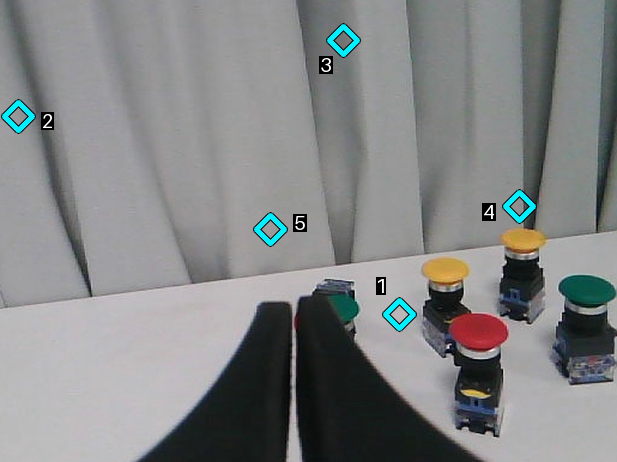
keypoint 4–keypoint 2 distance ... 55.2cm.
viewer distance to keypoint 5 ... 67.1cm.
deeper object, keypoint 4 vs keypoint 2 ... Keypoint 4.
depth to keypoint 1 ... 58.2cm.
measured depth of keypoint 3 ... 58.3cm.
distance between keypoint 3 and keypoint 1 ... 27.9cm.
